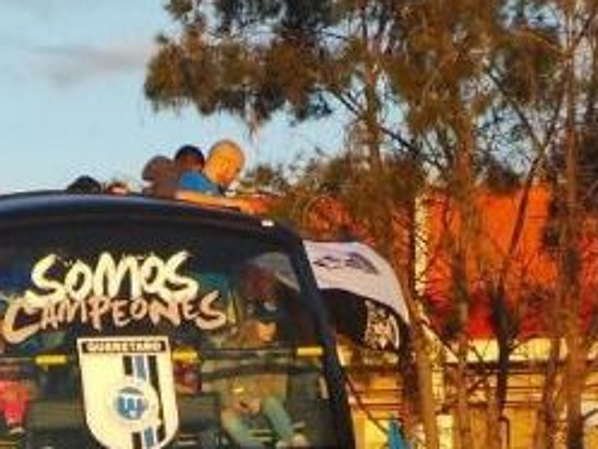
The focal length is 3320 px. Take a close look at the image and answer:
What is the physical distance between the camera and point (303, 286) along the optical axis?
60.1 feet

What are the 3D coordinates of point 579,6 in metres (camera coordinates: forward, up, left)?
(35.75, 2.33, -2.99)

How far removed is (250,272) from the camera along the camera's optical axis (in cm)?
1837

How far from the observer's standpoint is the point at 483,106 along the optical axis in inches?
1401

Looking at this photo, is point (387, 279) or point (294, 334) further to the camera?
point (387, 279)

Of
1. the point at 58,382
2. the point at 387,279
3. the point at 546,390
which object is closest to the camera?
the point at 58,382

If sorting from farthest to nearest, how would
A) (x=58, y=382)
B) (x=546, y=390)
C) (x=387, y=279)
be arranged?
(x=546, y=390) → (x=387, y=279) → (x=58, y=382)

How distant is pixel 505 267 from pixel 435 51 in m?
2.50

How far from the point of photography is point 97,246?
18.2 meters

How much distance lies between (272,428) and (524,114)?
18.1 meters

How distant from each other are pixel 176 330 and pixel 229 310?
0.38 metres

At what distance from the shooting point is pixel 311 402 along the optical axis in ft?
59.1

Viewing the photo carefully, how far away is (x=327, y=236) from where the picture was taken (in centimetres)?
3495

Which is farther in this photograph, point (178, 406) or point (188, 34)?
point (188, 34)

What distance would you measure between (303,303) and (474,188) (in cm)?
1737

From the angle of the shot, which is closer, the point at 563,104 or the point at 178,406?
the point at 178,406

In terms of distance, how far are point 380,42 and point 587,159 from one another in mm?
2549

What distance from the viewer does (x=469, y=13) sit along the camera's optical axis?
35258mm

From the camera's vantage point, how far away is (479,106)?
35.5m

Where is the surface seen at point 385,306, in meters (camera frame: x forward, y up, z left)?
(21.55, -0.53, -0.56)

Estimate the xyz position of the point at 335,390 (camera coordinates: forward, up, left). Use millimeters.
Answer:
(17986, -893, -193)

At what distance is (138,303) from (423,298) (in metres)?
18.6

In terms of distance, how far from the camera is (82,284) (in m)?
18.0
